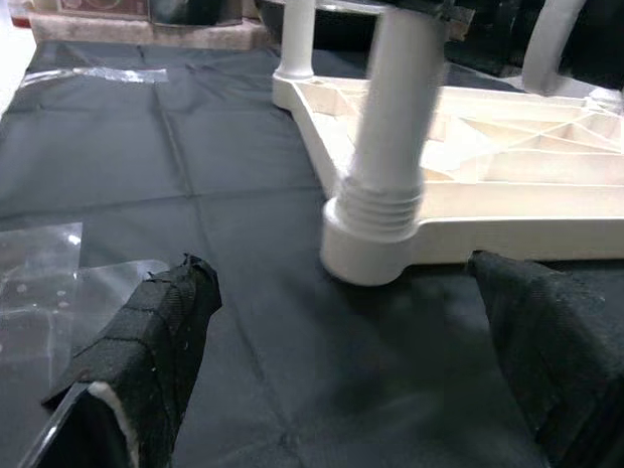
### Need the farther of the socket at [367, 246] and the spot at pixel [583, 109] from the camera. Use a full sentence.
Of the socket at [367, 246] and the spot at pixel [583, 109], the one sitting further away is the spot at pixel [583, 109].

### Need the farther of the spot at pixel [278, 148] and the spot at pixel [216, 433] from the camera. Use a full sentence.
Of the spot at pixel [278, 148] and the spot at pixel [216, 433], the one sitting further away is the spot at pixel [278, 148].

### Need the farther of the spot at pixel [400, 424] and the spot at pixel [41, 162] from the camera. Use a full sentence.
Of the spot at pixel [400, 424] and the spot at pixel [41, 162], the one sitting further away is the spot at pixel [41, 162].

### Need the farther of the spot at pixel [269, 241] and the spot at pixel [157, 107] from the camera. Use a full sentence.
Of the spot at pixel [269, 241] and the spot at pixel [157, 107], the one sitting further away is the spot at pixel [157, 107].

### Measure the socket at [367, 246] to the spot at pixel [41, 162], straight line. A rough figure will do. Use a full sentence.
Going straight from the socket at [367, 246] to the spot at pixel [41, 162] covers 29 centimetres.

